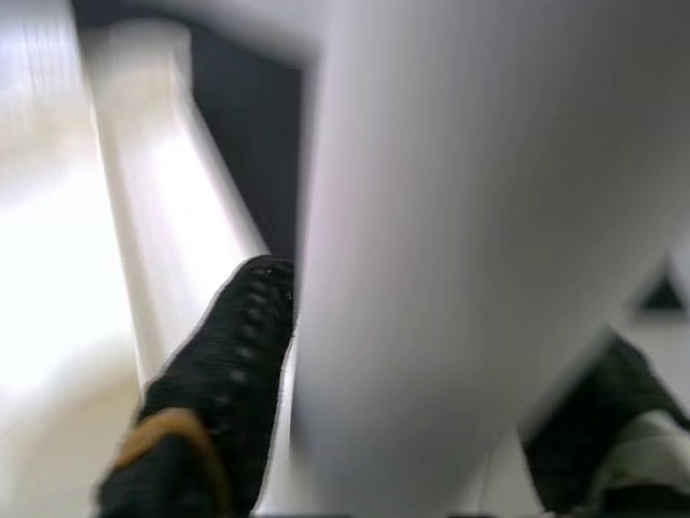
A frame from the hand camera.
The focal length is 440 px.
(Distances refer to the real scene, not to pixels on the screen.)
From point (259, 317) to point (244, 391) it is 13 millimetres.
Between point (313, 432) and point (388, 231), the distance is 37 millimetres.
The camera depth at point (259, 317) is 70 millimetres.
